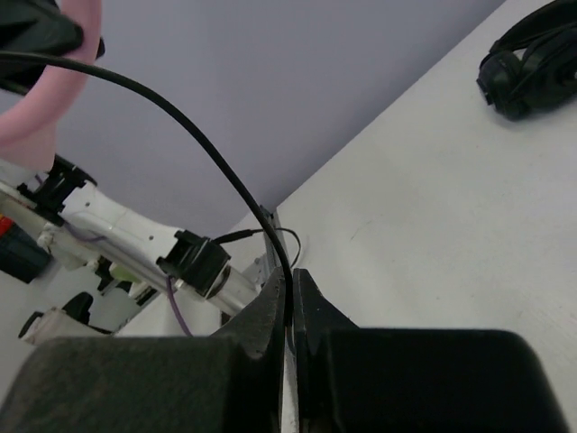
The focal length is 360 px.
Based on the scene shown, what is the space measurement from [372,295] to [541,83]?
30.4 centimetres

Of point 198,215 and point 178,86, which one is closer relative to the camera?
point 178,86

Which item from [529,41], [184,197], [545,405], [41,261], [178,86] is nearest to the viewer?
[545,405]

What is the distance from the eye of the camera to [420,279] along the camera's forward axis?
39.6 centimetres

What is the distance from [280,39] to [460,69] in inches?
12.89

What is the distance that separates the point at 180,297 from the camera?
822 millimetres

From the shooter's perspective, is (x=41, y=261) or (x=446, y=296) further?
(x=41, y=261)

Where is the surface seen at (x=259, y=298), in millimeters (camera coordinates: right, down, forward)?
(-10, 24, 108)

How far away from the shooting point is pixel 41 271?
2.484m

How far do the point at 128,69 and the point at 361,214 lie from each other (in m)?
0.499

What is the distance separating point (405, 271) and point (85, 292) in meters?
2.024

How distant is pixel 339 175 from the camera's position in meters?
0.674

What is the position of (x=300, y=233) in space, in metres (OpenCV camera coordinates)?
(0.014, 0.026, 0.638)

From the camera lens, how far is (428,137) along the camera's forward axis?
1.812ft

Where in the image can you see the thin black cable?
(203, 135)

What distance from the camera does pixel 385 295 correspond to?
41.7cm

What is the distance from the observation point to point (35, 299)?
2.359m

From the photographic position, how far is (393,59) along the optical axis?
710 millimetres
